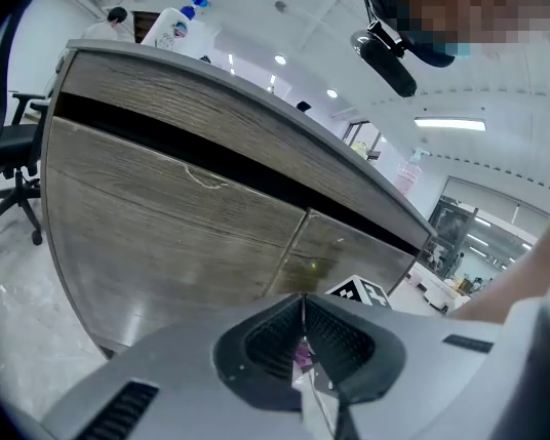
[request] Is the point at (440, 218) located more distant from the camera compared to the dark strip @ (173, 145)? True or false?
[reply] true
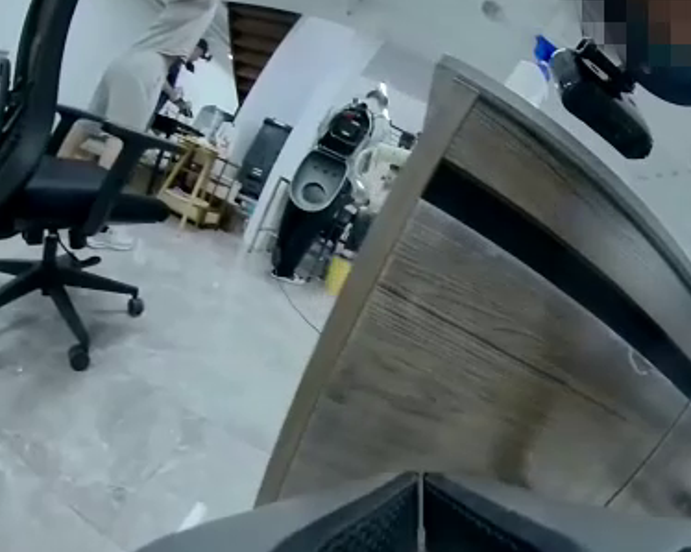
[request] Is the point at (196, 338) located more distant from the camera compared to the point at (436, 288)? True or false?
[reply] true
